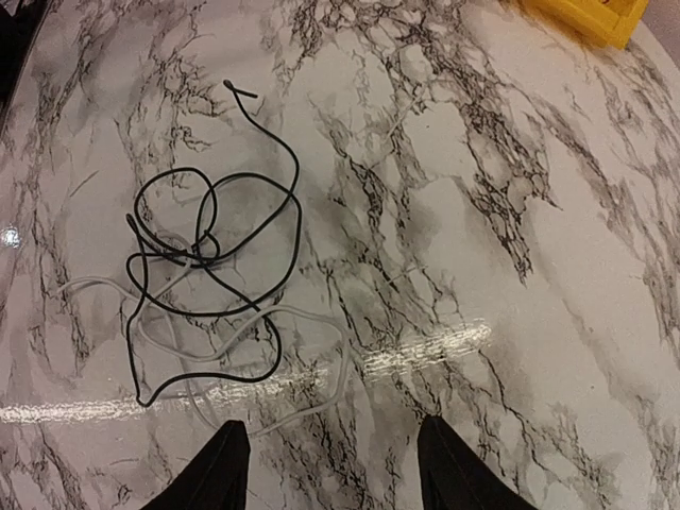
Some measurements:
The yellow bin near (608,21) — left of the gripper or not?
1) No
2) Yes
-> 1
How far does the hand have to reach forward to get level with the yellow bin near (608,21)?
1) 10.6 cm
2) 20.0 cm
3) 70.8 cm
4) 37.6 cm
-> 2
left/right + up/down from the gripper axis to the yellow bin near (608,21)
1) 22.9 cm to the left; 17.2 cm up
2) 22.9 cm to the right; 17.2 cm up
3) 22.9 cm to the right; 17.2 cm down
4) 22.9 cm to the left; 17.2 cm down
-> 2
